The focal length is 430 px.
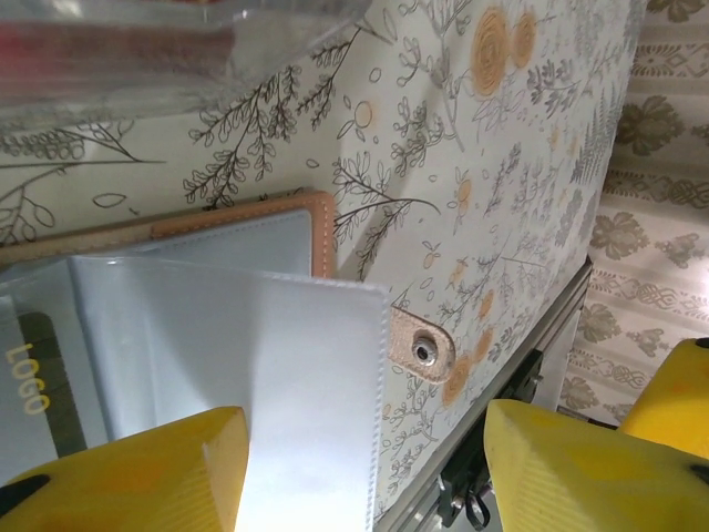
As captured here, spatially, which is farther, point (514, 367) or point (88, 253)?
point (514, 367)

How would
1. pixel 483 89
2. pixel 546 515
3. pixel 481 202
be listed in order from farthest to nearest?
pixel 481 202, pixel 483 89, pixel 546 515

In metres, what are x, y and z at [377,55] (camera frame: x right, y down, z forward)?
(0.006, -0.071, 0.144)

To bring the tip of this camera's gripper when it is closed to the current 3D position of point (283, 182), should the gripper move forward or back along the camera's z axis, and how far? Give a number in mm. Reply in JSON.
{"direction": "forward", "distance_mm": 35}

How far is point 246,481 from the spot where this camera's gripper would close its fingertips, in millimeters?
34

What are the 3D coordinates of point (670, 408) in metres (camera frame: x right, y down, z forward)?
(0.071, 0.032, 0.098)

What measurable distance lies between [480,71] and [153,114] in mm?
159

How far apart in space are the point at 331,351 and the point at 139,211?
56 mm

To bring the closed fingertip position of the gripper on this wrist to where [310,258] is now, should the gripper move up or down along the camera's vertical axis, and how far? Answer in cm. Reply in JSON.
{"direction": "up", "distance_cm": 3.7}

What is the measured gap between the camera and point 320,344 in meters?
0.08

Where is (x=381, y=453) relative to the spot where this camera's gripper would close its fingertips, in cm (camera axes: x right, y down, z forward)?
(1.1, 7.0, 14.6)

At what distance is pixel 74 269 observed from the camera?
8.5 centimetres

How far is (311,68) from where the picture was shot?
0.12 metres

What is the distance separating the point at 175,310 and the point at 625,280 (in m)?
0.64

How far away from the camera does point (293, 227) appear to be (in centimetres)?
12.7

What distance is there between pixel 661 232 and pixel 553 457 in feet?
1.94

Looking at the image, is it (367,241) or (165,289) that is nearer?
(165,289)

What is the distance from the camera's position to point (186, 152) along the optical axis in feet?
0.34

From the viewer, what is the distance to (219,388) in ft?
0.30

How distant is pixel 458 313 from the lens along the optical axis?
0.27 metres

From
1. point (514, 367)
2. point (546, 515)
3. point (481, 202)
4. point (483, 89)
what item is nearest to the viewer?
point (546, 515)

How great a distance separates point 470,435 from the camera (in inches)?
14.21

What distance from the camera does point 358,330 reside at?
0.08 m

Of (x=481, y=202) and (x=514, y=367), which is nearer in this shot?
(x=481, y=202)

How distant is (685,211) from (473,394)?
38.4cm

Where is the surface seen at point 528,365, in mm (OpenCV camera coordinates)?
(174, 100, 438)

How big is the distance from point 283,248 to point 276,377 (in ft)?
0.16
